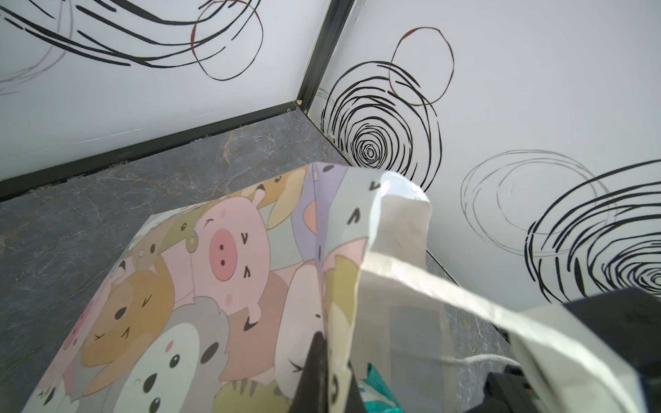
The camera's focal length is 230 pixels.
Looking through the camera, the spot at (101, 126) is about 32 cm away.
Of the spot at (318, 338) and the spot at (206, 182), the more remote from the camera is the spot at (206, 182).
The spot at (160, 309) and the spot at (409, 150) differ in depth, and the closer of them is the spot at (160, 309).
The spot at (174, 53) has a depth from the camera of 32 cm.
